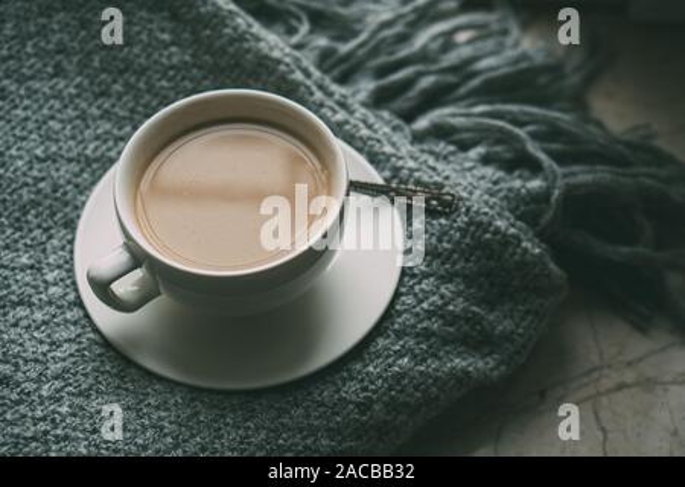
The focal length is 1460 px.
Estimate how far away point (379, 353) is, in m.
0.702
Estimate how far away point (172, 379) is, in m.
0.687
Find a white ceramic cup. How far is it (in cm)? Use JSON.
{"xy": [197, 279], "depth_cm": 64.5}
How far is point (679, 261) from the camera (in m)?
0.760
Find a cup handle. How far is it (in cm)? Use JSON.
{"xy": [116, 273], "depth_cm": 65.2}
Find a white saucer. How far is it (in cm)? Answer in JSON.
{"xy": [245, 335], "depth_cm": 69.1}
